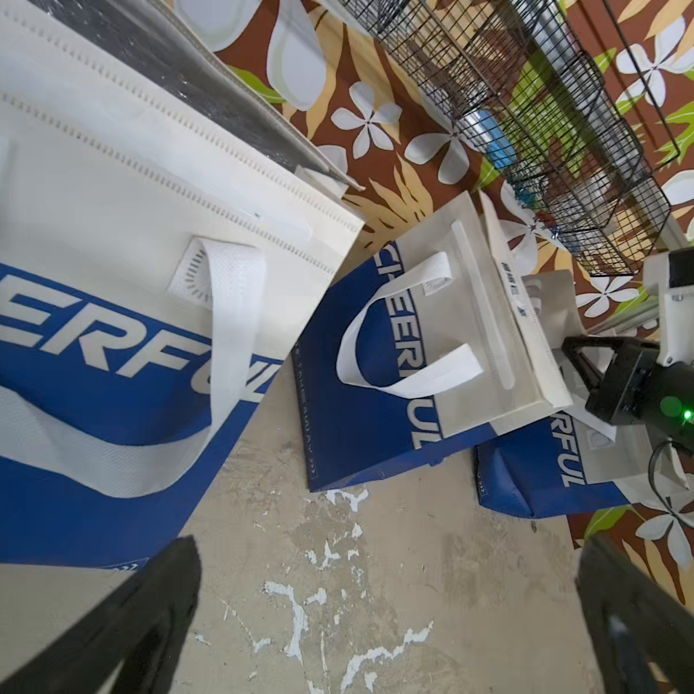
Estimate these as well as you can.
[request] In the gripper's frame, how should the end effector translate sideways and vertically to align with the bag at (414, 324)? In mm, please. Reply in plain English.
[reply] To line the gripper up with the bag at (414, 324) in its own frame, it should move 20 millimeters right and 63 millimeters down.
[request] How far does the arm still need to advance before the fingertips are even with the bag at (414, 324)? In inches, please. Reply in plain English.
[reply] The forward offset of the bag at (414, 324) from the gripper's fingertips along the approach axis is 10.6 inches.
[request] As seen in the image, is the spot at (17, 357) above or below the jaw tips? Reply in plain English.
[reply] In the image, the spot at (17, 357) is above the jaw tips.
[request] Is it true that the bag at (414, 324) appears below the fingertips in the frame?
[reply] No.
